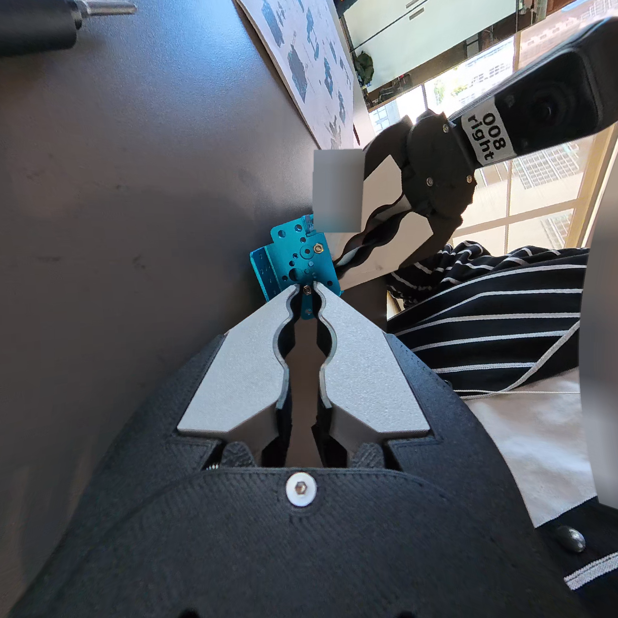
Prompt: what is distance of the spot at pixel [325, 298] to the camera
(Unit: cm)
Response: 11.7

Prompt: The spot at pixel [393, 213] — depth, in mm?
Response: 192

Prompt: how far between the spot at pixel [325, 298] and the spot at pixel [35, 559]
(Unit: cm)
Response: 11.2

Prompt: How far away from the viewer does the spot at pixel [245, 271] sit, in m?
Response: 0.140

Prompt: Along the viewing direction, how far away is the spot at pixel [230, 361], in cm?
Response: 8.5

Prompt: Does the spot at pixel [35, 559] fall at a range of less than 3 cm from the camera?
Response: no

